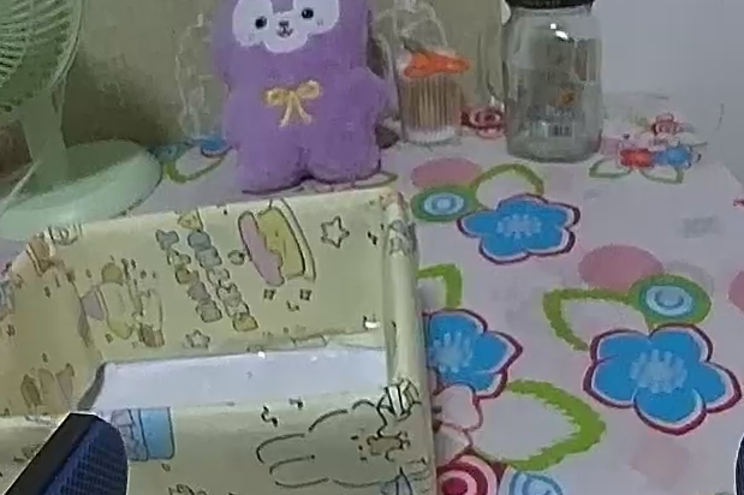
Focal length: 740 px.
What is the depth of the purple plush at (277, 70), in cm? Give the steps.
Actual span ~ 12.6 cm
Opposite edges: (223, 84), (371, 47)
Span in the image = sqrt((371 - 223)**2 + (84 - 47)**2) = 153 px
Depth = focal length * actual span / span in the image = 740 * 12.6 / 153 = 60.9 cm
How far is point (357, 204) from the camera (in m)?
0.361
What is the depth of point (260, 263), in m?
0.367
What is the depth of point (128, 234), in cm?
35.6
